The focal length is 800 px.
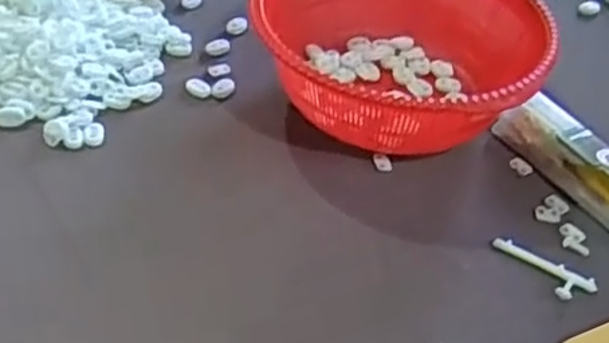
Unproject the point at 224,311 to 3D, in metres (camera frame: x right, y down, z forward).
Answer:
(-0.053, 0.093, 0.524)

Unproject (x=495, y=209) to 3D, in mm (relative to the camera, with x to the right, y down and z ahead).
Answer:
(147, 30, 616)

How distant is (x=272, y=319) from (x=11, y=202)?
0.204 meters

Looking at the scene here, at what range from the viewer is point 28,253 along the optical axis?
532 millimetres

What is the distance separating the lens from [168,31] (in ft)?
2.446

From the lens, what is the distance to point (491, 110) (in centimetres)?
58.9

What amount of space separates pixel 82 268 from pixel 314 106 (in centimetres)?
23.1

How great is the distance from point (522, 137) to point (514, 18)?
11.2cm

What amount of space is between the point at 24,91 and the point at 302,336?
30.6 cm

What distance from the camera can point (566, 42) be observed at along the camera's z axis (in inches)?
32.45

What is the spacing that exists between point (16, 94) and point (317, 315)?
30.5 cm

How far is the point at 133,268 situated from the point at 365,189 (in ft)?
0.623

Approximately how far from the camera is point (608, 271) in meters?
0.571

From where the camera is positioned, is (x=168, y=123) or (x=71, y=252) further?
(x=168, y=123)

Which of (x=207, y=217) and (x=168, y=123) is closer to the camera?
(x=207, y=217)

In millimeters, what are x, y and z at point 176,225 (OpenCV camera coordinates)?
(-91, 39, 572)

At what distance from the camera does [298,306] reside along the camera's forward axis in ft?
1.746

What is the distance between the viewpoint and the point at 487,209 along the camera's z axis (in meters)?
0.615

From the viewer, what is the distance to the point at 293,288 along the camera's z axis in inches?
21.40

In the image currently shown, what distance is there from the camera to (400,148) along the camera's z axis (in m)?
0.636
